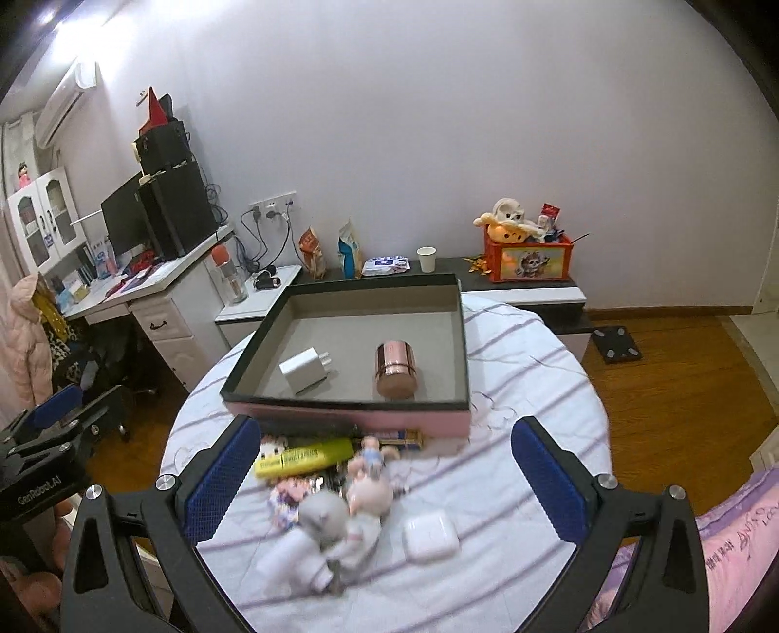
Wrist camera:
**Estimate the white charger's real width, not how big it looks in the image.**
4.7cm.

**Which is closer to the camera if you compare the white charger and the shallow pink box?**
The shallow pink box.

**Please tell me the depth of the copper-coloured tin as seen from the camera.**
31.5cm.

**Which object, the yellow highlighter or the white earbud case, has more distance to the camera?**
The yellow highlighter.

